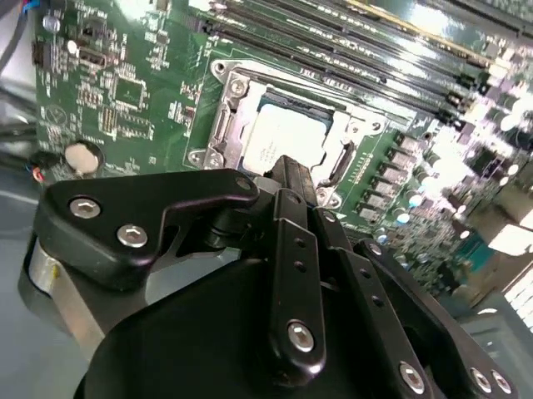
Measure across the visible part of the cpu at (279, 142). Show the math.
Real span ~ 4.5 cm
Endpoints: (250, 133), (322, 157)
Apparent span = sqrt((322 - 250)**2 + (157 - 133)**2) = 76 px
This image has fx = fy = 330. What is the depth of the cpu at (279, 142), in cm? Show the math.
Distance = focal length * real span / apparent span = 330 * 4.5 / 76 = 19.5 cm
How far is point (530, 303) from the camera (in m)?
0.192
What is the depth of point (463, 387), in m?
0.077
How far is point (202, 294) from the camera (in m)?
0.073
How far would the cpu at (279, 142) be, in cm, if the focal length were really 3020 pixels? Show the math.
Distance = focal length * real span / apparent span = 3020 * 4.5 / 76 = 178.8 cm
